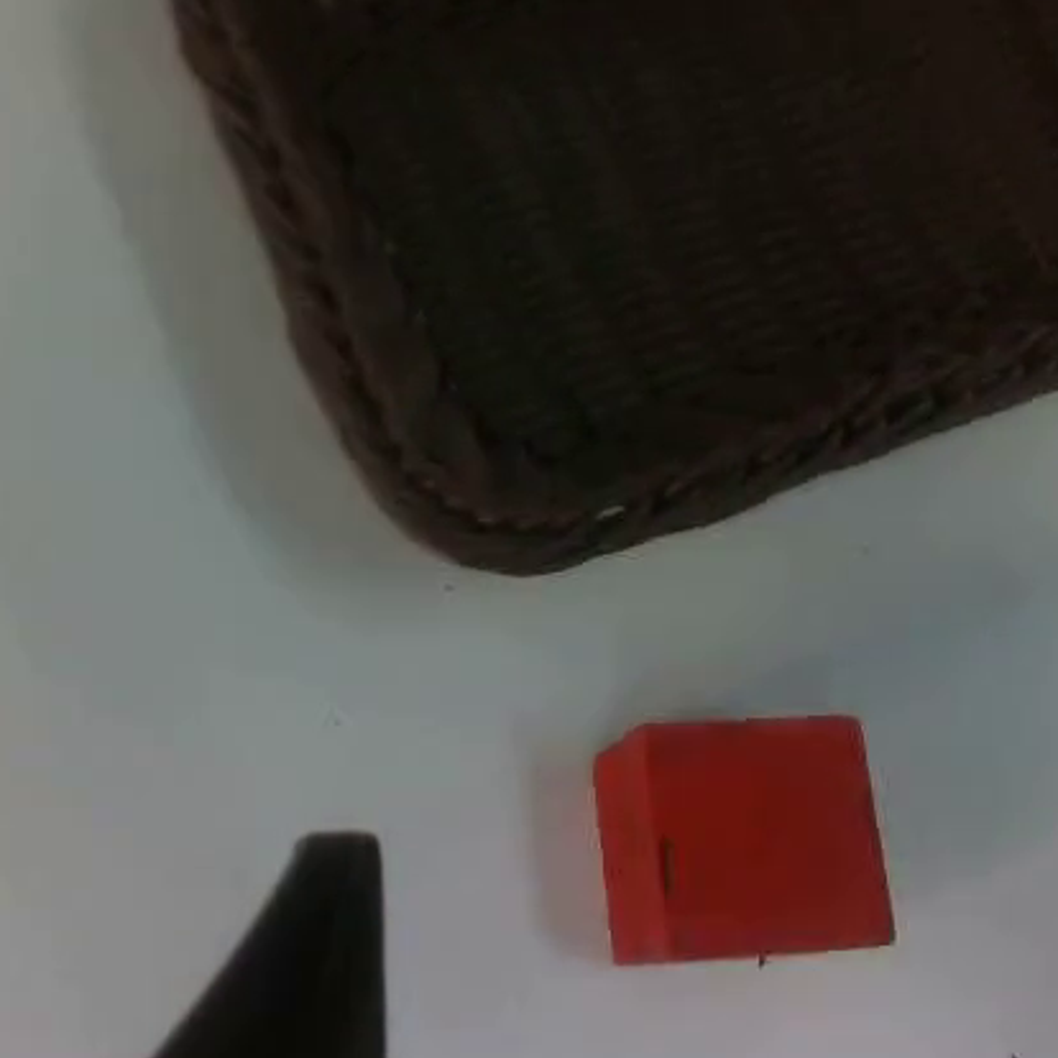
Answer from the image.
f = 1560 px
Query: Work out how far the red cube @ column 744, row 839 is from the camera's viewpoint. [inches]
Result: 13.0
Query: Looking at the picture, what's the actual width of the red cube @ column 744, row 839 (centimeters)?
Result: 6.4
